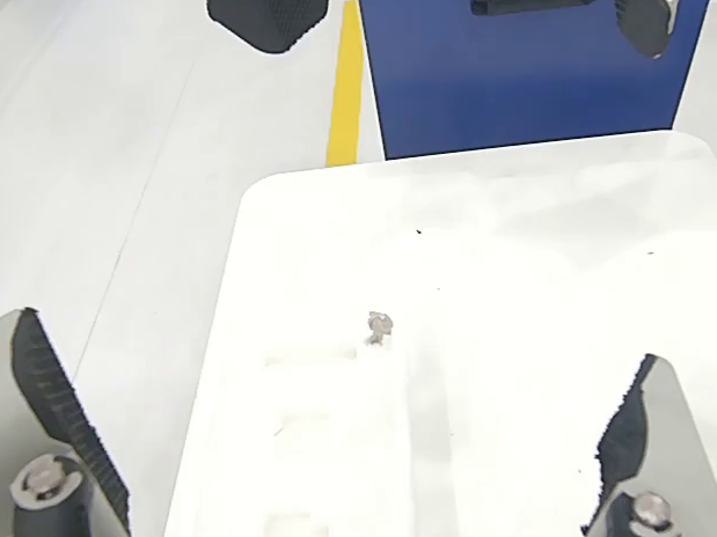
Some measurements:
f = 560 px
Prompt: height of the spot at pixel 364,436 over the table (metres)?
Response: 0.029

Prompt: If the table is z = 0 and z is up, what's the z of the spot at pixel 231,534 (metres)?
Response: 0.031

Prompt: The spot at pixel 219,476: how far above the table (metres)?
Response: 0.032

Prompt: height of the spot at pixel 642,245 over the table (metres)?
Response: 0.000

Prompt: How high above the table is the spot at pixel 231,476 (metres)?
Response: 0.031

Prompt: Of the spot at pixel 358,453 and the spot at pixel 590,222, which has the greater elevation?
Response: spot at pixel 358,453

